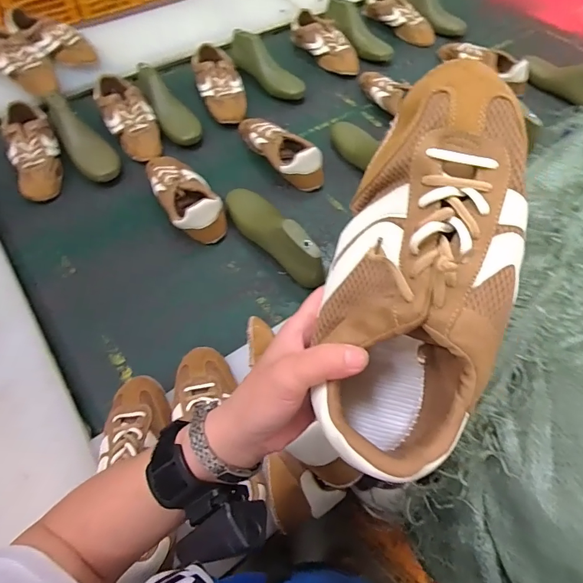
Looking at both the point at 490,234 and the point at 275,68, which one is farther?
the point at 275,68

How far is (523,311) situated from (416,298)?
18.9 cm

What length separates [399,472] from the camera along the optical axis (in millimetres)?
210

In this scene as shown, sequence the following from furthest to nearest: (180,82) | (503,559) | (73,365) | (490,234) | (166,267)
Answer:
(180,82)
(166,267)
(73,365)
(503,559)
(490,234)

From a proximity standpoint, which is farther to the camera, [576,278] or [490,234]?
[576,278]

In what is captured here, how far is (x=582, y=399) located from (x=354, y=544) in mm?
1077

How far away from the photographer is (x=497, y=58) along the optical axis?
3.785 ft

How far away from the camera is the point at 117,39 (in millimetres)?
1091

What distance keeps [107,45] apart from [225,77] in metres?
0.314

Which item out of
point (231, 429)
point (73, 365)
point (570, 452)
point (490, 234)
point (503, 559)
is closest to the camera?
point (490, 234)

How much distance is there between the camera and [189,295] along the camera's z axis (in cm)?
82.6

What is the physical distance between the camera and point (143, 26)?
1.140 m

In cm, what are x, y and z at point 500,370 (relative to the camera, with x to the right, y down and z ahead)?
(17.9, 6.7, 36.1)

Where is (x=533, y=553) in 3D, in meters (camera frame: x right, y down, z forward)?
(0.187, 0.202, 0.325)

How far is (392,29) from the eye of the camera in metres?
1.299

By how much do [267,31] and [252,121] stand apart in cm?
48.2

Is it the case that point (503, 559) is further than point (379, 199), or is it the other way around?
point (503, 559)

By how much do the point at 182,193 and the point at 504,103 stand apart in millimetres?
679

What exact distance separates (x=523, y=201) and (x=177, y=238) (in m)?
0.725

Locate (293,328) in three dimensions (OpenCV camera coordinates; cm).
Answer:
(0.1, 2.5, 28.1)

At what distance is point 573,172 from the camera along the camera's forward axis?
380 mm

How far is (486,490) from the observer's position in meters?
0.365

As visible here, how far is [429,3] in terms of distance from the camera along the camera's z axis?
129.6 cm
